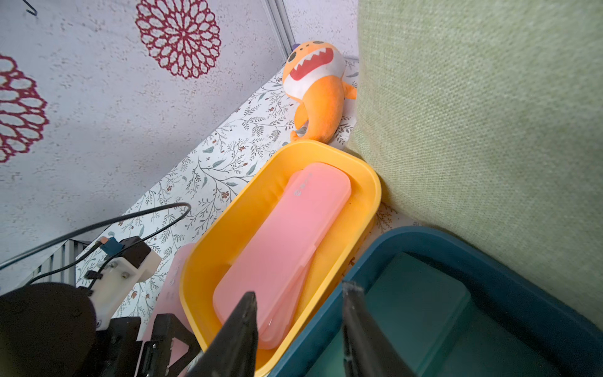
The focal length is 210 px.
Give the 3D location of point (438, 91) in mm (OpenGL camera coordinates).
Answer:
(87, 54, -131)

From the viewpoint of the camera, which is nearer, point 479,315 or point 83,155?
point 479,315

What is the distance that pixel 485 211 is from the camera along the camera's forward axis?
0.474ft

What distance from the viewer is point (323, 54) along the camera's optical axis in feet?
1.199

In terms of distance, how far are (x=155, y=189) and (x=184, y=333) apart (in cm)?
36.5

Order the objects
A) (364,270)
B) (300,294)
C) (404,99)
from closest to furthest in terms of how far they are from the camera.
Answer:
(404,99) < (364,270) < (300,294)

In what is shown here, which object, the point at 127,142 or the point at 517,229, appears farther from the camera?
the point at 127,142

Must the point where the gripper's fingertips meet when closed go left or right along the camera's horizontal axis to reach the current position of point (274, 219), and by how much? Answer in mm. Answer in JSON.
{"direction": "left", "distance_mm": 31}

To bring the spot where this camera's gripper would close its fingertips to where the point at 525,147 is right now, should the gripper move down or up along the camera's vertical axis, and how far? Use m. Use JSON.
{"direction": "up", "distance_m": 0.068}

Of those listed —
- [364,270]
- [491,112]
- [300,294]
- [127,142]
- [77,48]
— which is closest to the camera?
[491,112]

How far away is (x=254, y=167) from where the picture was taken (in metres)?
0.411

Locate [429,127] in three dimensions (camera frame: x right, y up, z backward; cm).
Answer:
(9.1, 3.7, -14.6)

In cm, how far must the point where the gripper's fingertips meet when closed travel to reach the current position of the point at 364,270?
12.0

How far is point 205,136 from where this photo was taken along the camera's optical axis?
1.989 ft

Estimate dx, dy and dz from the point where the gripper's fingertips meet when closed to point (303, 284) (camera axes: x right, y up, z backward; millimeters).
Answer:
(5, -60, -156)

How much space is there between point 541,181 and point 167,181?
56.9 centimetres

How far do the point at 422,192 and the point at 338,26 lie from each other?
468 mm

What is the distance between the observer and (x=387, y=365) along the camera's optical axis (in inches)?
2.32

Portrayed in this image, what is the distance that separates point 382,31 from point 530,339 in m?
0.244

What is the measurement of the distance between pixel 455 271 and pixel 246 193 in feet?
0.813

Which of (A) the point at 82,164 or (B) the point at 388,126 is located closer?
(B) the point at 388,126

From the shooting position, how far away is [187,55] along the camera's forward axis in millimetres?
495

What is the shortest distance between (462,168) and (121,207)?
2.286 ft

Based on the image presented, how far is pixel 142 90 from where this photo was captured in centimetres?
46.9

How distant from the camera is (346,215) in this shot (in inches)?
11.12

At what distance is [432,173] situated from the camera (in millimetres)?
163

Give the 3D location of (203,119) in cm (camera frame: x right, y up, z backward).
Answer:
(-26.2, 16.9, -58.0)
